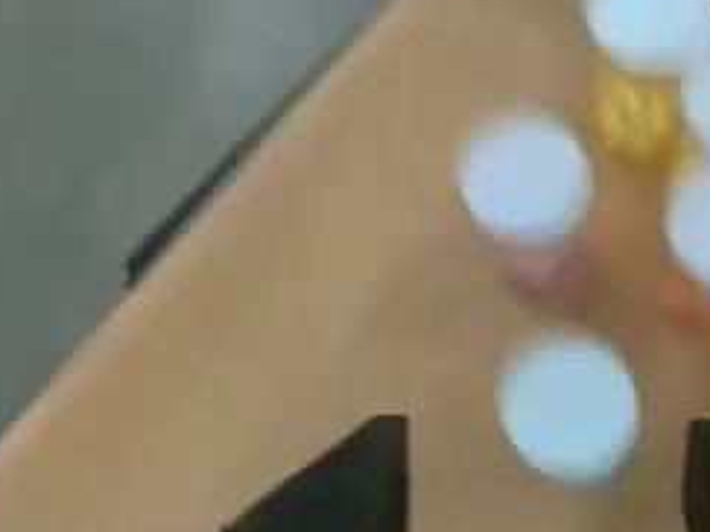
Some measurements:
The camera is separated from the white cap at 565,393 by eighteen centimetres.
